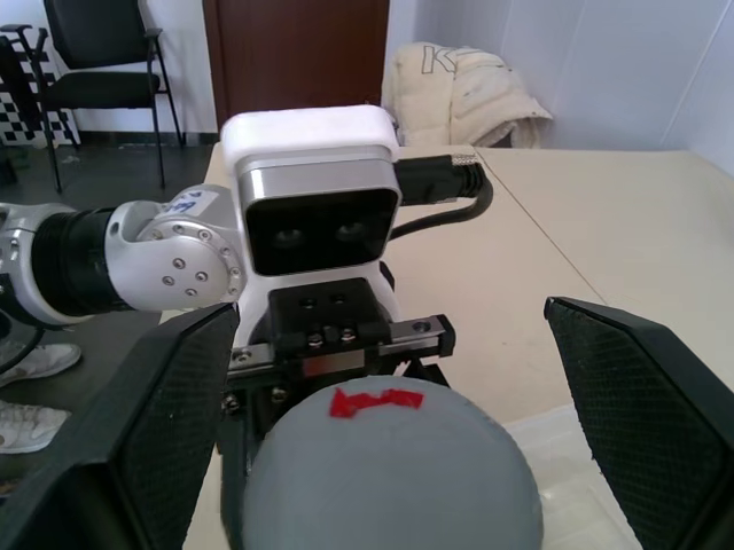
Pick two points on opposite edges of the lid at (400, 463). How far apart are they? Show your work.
True size ≈ 5.0 cm
Opposite edges: (254, 463), (526, 463)
Apparent size = 526 − 254 = 272 px
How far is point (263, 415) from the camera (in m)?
0.13
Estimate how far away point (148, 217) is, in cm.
22.4
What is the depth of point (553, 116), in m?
1.10
